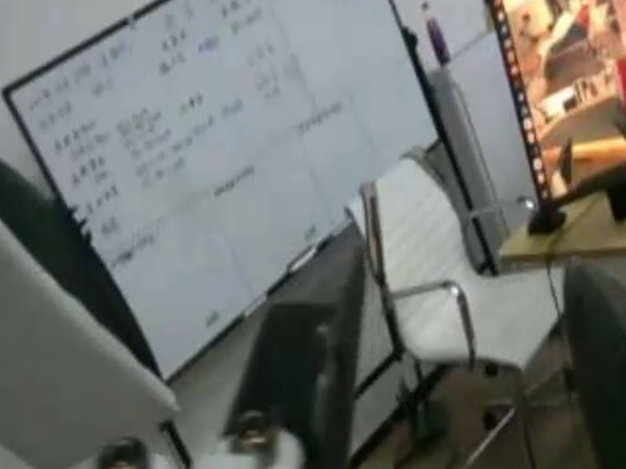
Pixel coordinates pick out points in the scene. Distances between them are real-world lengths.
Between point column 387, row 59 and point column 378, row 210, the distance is 0.96 m.
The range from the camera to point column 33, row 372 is 1.52 m.
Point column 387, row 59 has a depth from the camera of 3.20 m.
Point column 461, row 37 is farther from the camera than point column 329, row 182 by 0.46 m.
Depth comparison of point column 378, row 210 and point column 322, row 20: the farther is point column 322, row 20.
